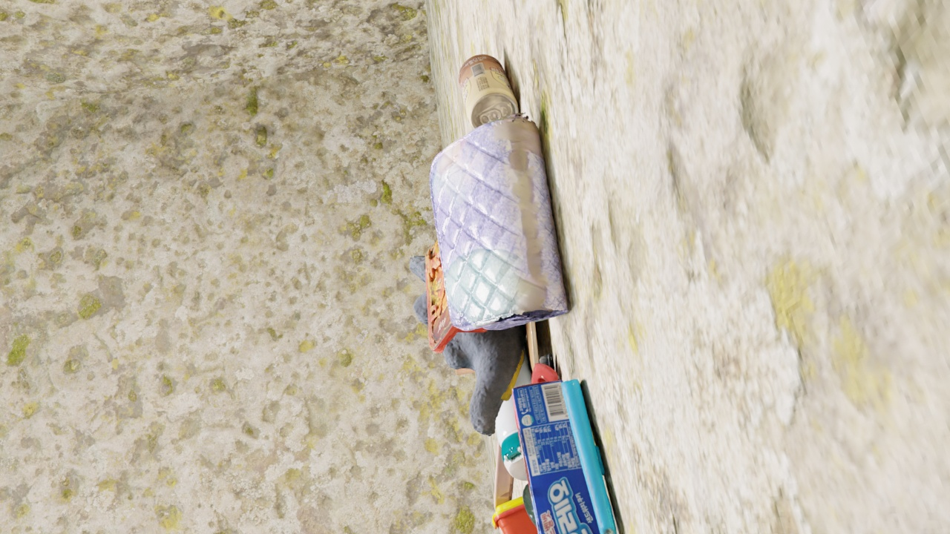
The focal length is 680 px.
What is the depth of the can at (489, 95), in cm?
80.5
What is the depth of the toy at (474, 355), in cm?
94.7
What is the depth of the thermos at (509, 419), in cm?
93.2
